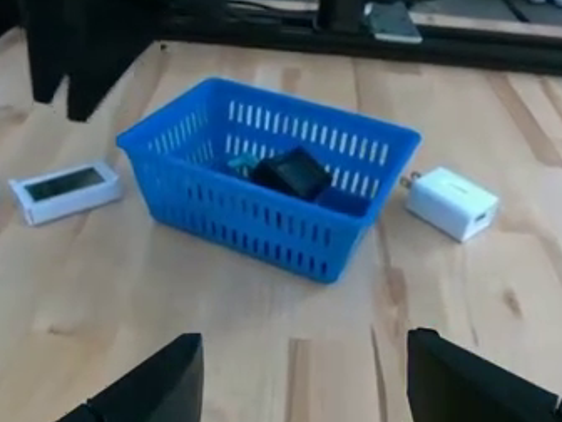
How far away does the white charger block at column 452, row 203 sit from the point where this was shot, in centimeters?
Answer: Around 34.8 centimeters.
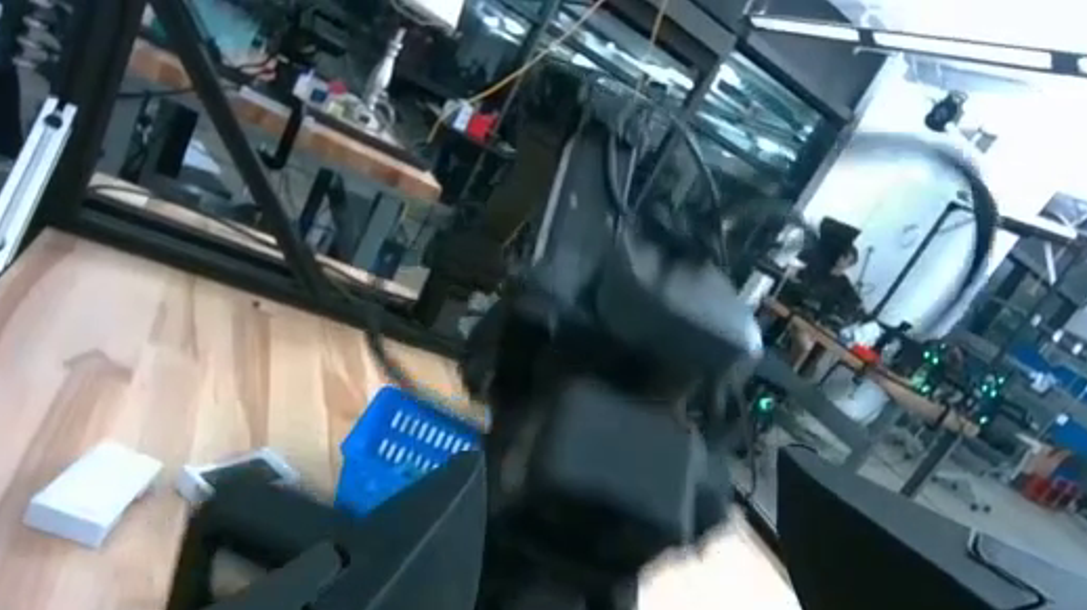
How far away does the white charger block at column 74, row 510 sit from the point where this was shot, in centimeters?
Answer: Around 32.7 centimeters.
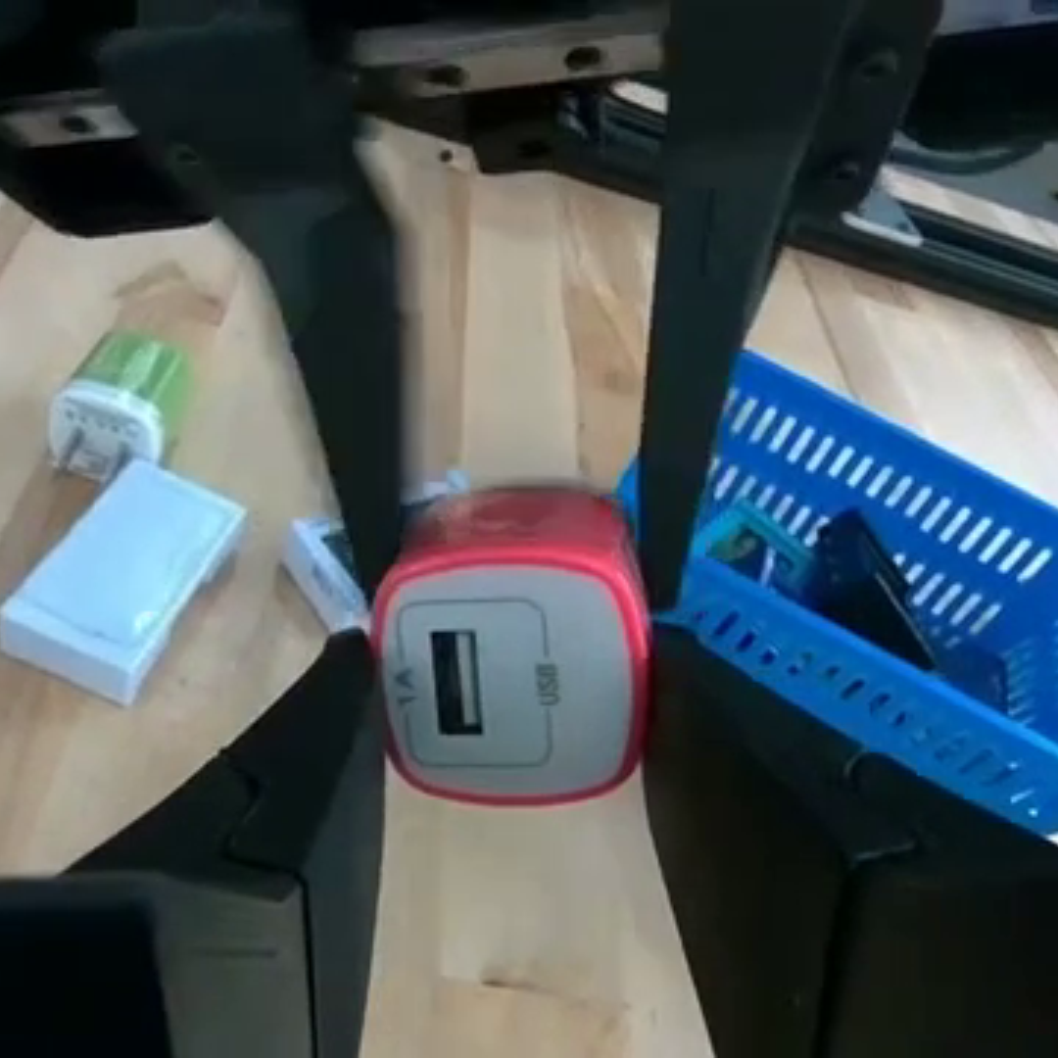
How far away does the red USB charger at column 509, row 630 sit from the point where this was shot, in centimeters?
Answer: Around 9.8 centimeters.
